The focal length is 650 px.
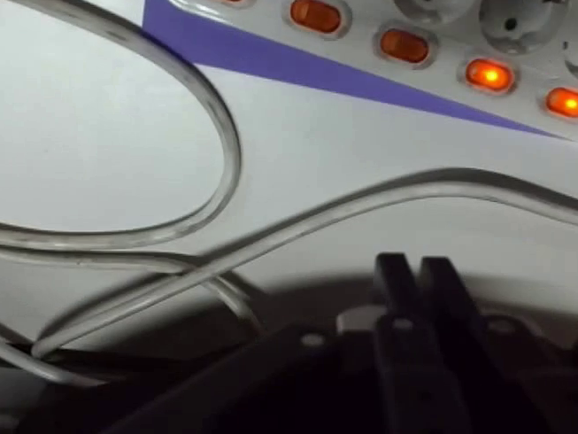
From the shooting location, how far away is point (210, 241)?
1.222 ft

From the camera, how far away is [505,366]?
11.3 cm

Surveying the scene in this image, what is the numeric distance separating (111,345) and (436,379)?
13.04 inches

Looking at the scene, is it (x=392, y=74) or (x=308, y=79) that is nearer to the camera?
(x=392, y=74)

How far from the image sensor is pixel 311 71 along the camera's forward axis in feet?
1.074

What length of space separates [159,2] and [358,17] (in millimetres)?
96

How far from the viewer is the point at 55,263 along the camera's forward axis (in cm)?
36.6

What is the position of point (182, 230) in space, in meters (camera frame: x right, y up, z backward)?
(-0.059, -0.008, -0.362)

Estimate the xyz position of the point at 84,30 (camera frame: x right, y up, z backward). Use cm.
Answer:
(-9.6, 8.7, -30.8)

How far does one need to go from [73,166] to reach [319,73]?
0.138 m

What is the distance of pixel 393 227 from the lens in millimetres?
373

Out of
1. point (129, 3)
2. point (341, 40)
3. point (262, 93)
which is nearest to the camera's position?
point (341, 40)

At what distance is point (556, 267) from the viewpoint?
39.1 cm

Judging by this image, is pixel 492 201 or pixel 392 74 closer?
pixel 392 74

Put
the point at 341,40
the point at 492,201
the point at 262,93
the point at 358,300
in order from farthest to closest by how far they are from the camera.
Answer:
the point at 358,300, the point at 492,201, the point at 262,93, the point at 341,40

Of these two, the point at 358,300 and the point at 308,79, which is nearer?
the point at 308,79

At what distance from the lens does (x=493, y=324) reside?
128 mm

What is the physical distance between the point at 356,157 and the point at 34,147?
169 millimetres

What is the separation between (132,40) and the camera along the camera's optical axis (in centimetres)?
30.9

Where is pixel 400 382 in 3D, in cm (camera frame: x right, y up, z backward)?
(1.8, -2.6, -10.2)

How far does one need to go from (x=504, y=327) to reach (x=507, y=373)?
19 millimetres

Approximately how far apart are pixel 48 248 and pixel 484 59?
25.0 cm

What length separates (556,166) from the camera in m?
0.360
